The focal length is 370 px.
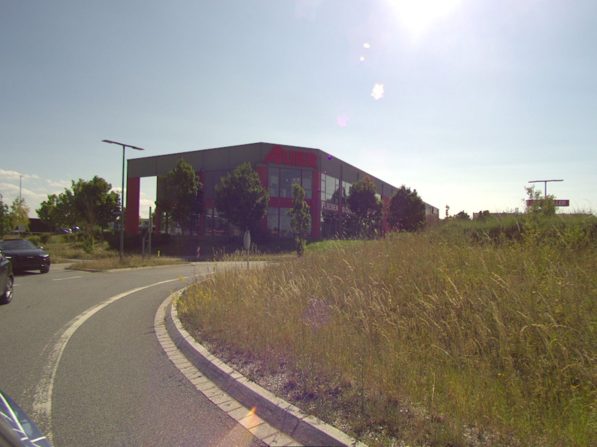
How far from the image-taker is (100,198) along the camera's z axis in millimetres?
43043

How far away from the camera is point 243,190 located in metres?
34.9

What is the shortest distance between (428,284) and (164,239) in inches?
1537

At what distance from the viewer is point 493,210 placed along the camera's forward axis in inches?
387

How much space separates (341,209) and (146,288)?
42.2 meters

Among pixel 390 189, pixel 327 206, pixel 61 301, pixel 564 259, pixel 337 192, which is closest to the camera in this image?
pixel 564 259

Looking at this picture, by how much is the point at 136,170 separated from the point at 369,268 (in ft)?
169

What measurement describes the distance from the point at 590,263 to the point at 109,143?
22397 mm

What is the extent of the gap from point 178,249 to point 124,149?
59.7ft

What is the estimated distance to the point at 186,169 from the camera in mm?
39482

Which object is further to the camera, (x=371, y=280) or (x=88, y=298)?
(x=88, y=298)

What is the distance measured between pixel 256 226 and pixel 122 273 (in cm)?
2161

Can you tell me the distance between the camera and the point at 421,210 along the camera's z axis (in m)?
58.5

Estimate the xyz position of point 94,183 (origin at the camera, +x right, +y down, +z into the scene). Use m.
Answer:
(-24.09, -4.56, 44.34)

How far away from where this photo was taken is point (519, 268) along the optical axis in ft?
21.1

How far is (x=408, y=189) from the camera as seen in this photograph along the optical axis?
5959 cm

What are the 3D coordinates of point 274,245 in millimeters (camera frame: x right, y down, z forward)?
(-2556, 2241, 39003)

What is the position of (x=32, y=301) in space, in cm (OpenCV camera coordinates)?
(-641, 183, 907)

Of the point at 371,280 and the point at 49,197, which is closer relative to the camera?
the point at 371,280

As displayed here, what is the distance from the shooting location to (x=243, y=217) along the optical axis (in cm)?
3425

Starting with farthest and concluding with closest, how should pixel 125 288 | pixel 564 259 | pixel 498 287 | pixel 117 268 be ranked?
pixel 117 268
pixel 125 288
pixel 564 259
pixel 498 287

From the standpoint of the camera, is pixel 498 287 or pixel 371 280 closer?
pixel 498 287

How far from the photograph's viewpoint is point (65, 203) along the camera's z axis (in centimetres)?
4548
